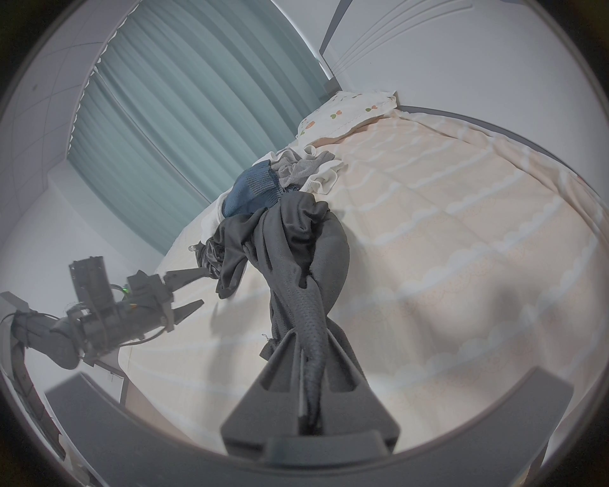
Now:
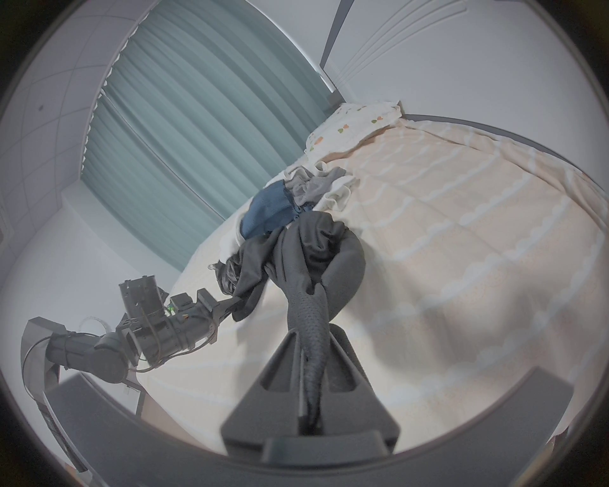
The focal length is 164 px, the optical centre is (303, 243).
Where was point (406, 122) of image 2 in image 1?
[401, 113]
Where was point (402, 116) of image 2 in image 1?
[397, 107]
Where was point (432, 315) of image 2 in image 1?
[412, 301]
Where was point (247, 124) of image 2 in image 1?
[240, 106]
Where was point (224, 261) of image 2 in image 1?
[204, 241]
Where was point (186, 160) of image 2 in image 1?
[174, 140]
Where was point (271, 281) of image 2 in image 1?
[249, 263]
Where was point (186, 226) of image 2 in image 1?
[172, 208]
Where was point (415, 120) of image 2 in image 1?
[409, 112]
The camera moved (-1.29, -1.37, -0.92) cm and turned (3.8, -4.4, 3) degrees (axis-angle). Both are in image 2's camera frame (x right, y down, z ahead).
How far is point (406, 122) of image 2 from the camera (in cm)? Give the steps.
Match in image 1: (401, 113)
Lens distortion: too large to triangulate
Depth by eye ≈ 39.8 cm
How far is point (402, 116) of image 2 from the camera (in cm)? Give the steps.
Match in image 1: (397, 107)
Lens distortion: too large to triangulate
Depth by eye ≈ 43.7 cm
